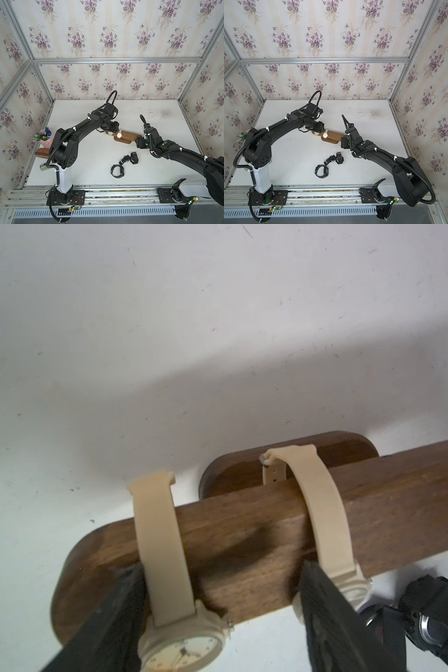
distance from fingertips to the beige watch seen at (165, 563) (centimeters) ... 2
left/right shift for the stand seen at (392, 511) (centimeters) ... right 7
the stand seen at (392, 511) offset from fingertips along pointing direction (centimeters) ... 2
